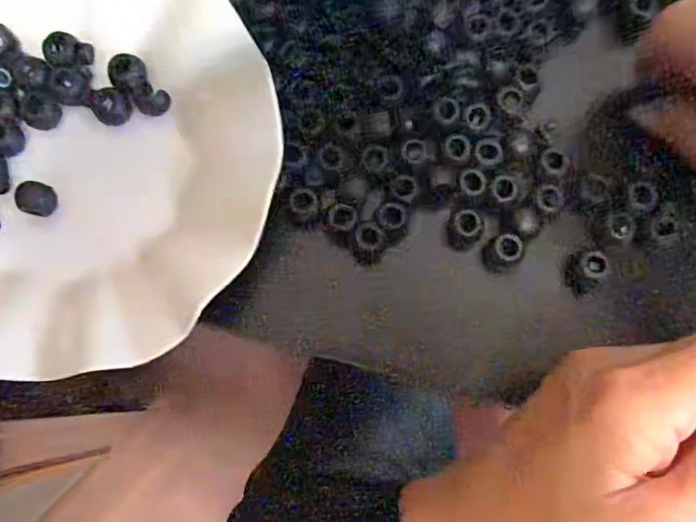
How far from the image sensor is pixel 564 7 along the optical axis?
266mm

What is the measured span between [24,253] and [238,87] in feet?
0.381

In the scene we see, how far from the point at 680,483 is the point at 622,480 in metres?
0.016

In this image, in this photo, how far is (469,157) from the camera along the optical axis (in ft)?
0.813

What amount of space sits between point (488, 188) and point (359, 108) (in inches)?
2.52

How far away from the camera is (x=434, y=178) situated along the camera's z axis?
24.7cm

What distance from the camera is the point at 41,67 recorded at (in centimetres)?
25.7

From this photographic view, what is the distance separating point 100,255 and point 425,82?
6.25 inches

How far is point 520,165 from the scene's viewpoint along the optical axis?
24.7 cm

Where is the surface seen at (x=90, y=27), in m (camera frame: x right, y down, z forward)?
(-0.113, -0.101, 0.261)

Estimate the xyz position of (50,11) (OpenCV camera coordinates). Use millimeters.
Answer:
(-129, -107, 258)

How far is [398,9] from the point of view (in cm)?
26.1

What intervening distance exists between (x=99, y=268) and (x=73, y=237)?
1.8 cm

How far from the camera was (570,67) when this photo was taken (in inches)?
10.15

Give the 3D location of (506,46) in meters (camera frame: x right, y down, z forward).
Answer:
(0.069, -0.092, 0.261)

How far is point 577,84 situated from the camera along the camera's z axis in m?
0.255

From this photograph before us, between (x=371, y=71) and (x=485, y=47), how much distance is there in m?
0.052

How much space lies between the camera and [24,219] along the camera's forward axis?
0.819ft
